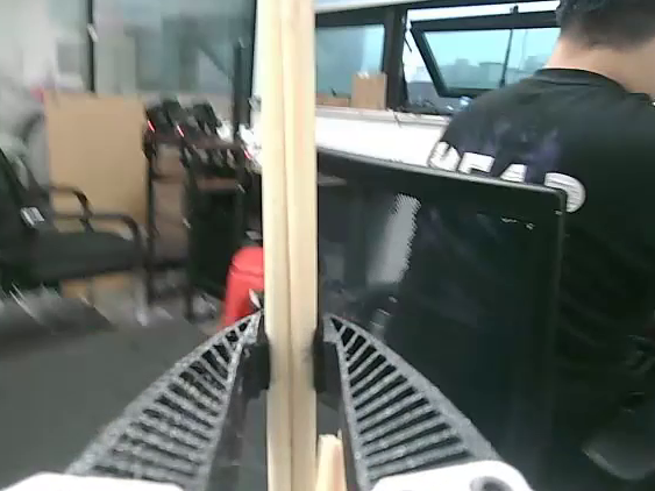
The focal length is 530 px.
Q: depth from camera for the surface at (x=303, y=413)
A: That's 0.128 meters.
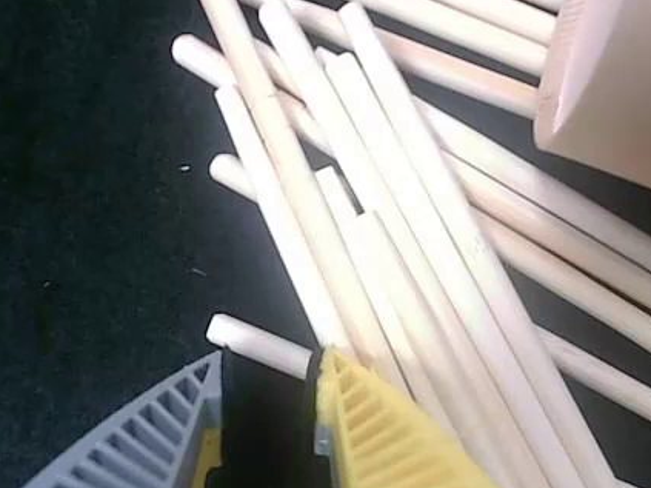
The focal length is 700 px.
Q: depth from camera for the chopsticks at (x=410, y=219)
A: That's 0.143 meters.
